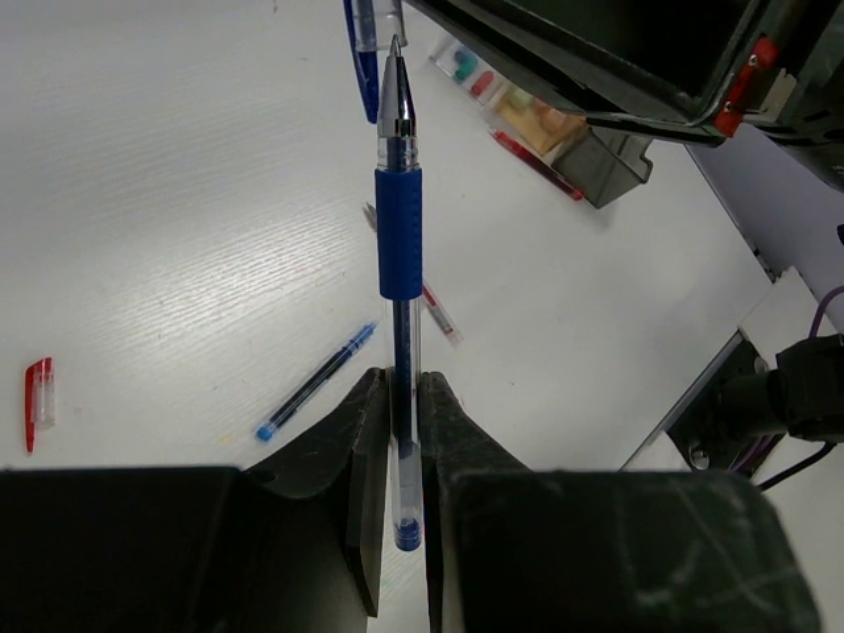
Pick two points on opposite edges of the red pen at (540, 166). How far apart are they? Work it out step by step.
Physical span: about 12.0 cm
Edges: (492, 129), (582, 199)
Span in pixels = sqrt((582 - 492)^2 + (199 - 129)^2) = 114 px
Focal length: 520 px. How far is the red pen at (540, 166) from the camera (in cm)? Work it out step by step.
Distance = focal length * physical span / span in pixels = 520 * 12.0 / 114 = 54.7 cm
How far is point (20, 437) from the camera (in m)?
0.27
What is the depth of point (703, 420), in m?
0.53
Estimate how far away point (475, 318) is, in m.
0.44
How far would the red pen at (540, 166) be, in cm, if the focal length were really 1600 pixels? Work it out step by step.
Distance = focal length * physical span / span in pixels = 1600 * 12.0 / 114 = 168.4 cm
